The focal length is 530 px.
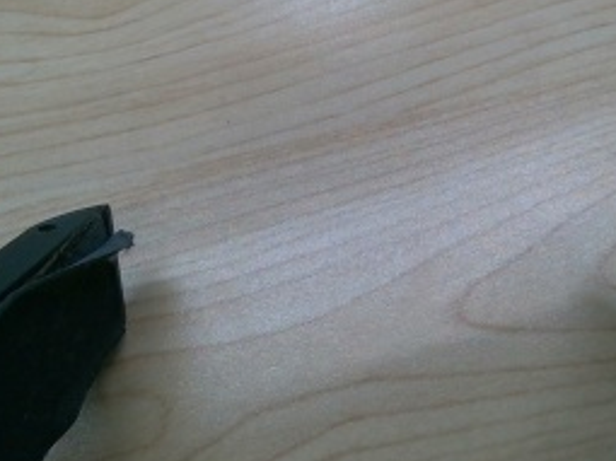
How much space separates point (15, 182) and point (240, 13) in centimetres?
6.4

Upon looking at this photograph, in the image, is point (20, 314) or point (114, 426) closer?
point (20, 314)

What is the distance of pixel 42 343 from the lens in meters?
0.068

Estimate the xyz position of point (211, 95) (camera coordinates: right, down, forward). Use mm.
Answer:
(-22, -31, 118)

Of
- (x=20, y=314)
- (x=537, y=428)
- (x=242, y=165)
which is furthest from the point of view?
(x=242, y=165)

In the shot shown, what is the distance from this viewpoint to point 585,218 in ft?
0.337

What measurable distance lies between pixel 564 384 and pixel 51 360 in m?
0.082

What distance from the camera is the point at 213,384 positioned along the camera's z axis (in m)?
0.094

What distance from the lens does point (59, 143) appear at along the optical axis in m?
0.115

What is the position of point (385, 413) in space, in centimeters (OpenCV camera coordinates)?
(1.3, 3.2, 9.0)

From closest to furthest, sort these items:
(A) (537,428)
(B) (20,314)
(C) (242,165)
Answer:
(B) (20,314), (A) (537,428), (C) (242,165)

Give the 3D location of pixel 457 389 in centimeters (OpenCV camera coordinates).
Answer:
(2.6, 2.8, 9.1)

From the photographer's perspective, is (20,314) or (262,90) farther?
(262,90)

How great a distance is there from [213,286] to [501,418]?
0.185ft

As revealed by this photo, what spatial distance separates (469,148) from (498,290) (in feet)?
0.103

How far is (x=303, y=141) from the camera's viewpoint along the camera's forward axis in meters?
0.113

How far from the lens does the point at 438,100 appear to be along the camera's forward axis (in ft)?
0.378

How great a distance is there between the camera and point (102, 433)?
3.61 inches

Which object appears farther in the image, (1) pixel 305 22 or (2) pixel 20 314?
(1) pixel 305 22

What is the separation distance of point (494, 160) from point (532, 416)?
51 millimetres

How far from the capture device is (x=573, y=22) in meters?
0.123

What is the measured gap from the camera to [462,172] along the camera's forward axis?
0.108m

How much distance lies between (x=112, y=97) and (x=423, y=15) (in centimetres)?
7.6
